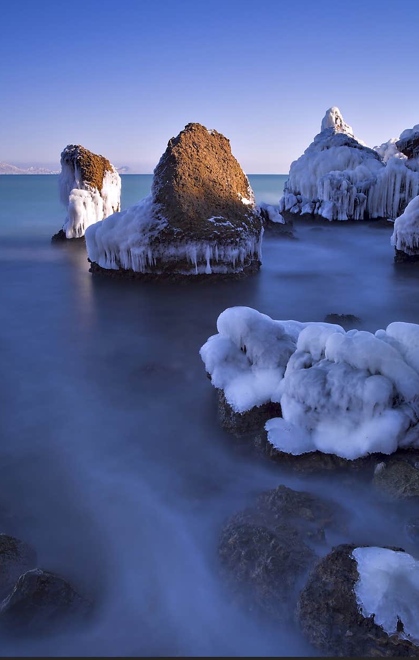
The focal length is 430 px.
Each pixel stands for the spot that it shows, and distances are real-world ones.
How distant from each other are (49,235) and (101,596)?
16.3m

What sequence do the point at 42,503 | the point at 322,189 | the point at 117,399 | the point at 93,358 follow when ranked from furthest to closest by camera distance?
the point at 322,189, the point at 93,358, the point at 117,399, the point at 42,503

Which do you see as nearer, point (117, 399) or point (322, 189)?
point (117, 399)

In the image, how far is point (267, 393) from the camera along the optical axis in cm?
405

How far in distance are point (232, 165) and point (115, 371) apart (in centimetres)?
773

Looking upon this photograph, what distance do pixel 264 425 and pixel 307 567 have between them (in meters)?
1.45

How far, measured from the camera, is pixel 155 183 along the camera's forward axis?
33.2ft

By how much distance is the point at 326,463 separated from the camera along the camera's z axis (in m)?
3.48

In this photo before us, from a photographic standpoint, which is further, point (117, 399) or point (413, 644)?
point (117, 399)

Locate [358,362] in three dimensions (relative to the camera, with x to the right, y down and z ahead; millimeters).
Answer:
(1260, 270, 3670)

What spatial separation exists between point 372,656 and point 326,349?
7.47 feet

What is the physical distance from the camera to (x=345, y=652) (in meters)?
2.17

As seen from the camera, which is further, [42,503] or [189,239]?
[189,239]

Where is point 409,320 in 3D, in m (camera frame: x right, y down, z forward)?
(3.39, -0.17, 7.32)

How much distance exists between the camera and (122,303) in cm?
848

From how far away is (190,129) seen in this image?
10.8 metres

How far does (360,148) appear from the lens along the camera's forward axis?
81.0 feet

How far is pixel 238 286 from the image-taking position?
9461 millimetres

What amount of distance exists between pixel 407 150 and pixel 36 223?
17.7 metres

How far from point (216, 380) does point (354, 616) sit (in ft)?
8.08

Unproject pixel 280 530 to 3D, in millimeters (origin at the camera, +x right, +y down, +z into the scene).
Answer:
(468, 1320, 2865)

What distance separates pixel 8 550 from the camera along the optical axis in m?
2.82

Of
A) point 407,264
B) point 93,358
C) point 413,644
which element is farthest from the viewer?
point 407,264
